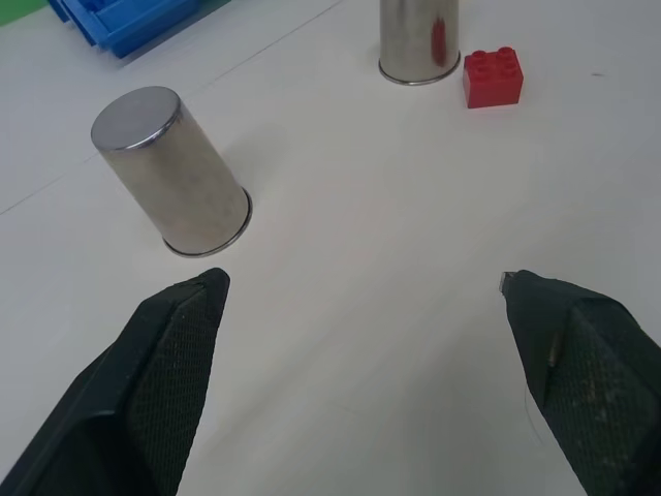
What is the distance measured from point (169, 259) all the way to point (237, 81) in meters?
0.18

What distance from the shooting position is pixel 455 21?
0.899ft

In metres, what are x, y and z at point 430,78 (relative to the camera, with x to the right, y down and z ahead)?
(0.072, -0.125, 0.294)

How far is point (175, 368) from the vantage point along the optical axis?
70 mm

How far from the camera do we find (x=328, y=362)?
0.20m

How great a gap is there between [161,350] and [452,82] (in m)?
0.29

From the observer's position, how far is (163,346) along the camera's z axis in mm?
66

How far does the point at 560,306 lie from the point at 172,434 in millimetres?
72

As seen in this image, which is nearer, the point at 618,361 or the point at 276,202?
the point at 618,361

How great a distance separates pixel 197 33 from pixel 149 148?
0.28 meters

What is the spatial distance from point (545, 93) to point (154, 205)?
10.00 inches

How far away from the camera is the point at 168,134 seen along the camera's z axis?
20.1cm

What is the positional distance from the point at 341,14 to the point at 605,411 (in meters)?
0.40

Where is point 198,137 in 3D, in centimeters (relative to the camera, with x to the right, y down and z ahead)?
(-7.1, -6.0, 21.9)

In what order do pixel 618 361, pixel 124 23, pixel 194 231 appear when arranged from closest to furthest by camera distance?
pixel 618 361
pixel 194 231
pixel 124 23

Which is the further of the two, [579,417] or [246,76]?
[246,76]

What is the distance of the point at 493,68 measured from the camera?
0.26 metres

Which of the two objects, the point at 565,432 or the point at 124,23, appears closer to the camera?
the point at 565,432

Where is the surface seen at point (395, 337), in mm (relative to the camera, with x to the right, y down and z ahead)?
(30, 41, 193)

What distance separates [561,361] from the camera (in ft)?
0.24

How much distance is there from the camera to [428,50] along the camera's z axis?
27.7cm

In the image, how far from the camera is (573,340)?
0.232 ft

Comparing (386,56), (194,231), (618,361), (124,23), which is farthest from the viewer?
(124,23)
